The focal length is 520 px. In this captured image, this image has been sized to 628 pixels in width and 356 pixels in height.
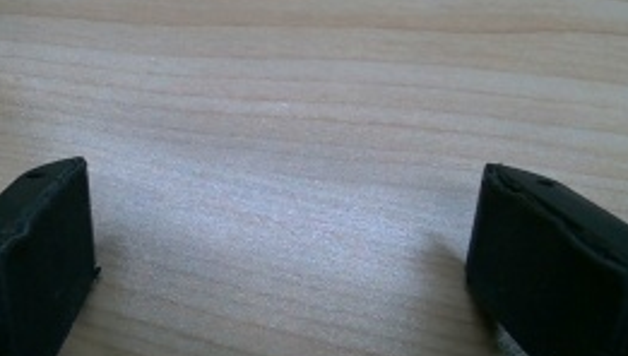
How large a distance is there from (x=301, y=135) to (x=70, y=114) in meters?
0.05

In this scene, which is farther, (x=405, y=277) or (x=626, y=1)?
(x=626, y=1)

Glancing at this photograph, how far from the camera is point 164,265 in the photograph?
9.9cm

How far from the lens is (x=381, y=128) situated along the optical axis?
0.396 ft

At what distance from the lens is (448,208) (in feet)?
0.37

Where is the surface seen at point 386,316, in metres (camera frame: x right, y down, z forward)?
(0.013, 0.026, 0.101)

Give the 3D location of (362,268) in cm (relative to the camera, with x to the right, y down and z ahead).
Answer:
(0.9, 1.8, 10.5)

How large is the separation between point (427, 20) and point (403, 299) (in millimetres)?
73

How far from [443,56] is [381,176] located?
0.127ft

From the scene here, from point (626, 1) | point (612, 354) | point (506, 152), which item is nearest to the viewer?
point (612, 354)

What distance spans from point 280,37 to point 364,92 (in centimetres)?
2.5

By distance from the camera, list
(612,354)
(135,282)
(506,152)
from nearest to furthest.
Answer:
1. (612,354)
2. (135,282)
3. (506,152)

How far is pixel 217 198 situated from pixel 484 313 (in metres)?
0.06

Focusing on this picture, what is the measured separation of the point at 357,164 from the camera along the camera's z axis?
0.12 metres

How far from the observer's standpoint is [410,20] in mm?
137

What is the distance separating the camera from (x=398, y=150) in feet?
0.39

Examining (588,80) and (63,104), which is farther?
(588,80)

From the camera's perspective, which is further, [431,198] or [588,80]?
[588,80]

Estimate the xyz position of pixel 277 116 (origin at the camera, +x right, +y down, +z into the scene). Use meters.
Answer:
(-0.008, -0.014, 0.118)

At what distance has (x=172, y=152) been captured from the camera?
0.11 meters

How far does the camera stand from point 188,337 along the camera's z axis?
93 millimetres

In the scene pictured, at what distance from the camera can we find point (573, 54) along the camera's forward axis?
139mm
